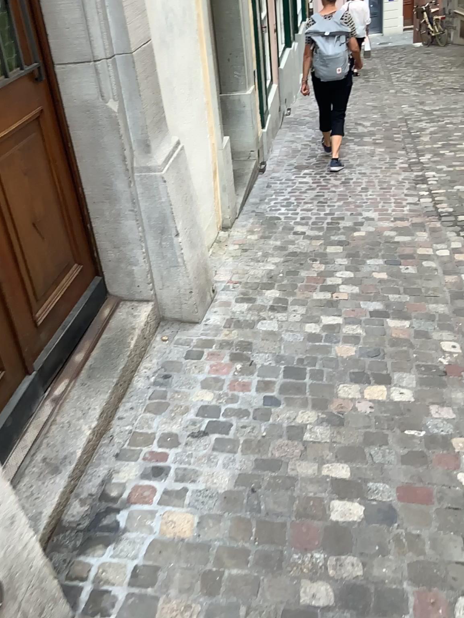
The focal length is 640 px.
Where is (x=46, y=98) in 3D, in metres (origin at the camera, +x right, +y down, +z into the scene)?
(-0.73, -0.83, 2.48)

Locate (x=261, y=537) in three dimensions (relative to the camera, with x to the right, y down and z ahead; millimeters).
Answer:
(86, 677, 1938)

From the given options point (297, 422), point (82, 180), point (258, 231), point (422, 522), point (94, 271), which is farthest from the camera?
point (258, 231)

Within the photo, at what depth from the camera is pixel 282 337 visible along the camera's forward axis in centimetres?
299

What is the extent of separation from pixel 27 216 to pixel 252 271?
162 cm

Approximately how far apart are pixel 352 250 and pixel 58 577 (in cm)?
272

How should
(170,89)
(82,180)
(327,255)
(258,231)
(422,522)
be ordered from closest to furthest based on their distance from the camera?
1. (422,522)
2. (82,180)
3. (170,89)
4. (327,255)
5. (258,231)

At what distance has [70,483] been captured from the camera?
215 centimetres

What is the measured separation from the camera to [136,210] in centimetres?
288

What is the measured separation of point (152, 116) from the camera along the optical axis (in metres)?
2.80

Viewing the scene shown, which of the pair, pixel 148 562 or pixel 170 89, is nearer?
pixel 148 562

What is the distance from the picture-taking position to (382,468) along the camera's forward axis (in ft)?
7.14

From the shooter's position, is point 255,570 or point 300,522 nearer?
point 255,570

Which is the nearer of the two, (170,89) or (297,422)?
(297,422)

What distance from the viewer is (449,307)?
3227 millimetres

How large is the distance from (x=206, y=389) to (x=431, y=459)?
902 mm

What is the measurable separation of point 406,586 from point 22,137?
191 centimetres

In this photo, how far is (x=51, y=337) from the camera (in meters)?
2.57

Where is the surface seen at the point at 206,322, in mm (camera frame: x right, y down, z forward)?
(-123, 66, 3127)

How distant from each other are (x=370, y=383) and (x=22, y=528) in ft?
5.09

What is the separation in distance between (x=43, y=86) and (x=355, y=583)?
2046mm

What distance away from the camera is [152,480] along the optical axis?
2184 millimetres

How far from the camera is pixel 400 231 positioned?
426 cm
